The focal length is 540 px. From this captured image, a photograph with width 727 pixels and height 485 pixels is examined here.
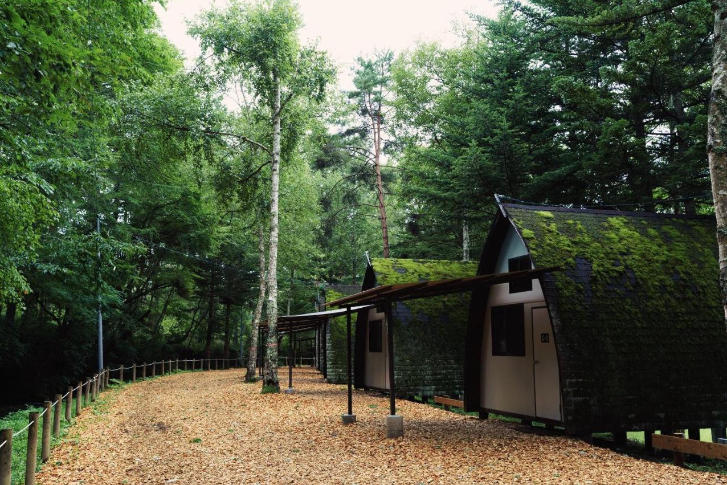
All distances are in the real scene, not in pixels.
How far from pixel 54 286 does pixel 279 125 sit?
950 cm

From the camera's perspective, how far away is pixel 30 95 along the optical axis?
9.78m

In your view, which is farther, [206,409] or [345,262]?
[345,262]

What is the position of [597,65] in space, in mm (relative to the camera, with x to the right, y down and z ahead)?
(7731, -5824, 17714)

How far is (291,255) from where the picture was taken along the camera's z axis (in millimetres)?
32058

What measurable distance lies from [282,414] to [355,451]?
14.8ft

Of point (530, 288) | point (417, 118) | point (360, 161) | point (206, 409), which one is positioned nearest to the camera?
point (530, 288)

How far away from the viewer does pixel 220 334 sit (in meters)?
46.1

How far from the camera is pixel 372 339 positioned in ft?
58.5

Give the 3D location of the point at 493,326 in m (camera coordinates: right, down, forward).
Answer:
(2.80, 1.81, 11.56)

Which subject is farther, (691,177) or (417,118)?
(417,118)

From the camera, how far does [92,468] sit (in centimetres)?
740

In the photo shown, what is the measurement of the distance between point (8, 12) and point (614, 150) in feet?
43.1

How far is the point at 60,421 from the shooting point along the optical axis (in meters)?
11.2

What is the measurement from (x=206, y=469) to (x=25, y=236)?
6410mm

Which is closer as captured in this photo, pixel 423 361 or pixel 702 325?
pixel 702 325

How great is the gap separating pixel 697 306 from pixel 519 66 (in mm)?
11333

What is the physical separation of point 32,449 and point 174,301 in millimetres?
29818

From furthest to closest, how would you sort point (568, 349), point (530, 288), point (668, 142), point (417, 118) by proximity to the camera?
point (417, 118) → point (668, 142) → point (530, 288) → point (568, 349)

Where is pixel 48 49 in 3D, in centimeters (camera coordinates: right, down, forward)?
(-371, -228, 633)

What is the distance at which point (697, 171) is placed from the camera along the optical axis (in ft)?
46.2

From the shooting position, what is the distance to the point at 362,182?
3516 cm

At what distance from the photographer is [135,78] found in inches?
681
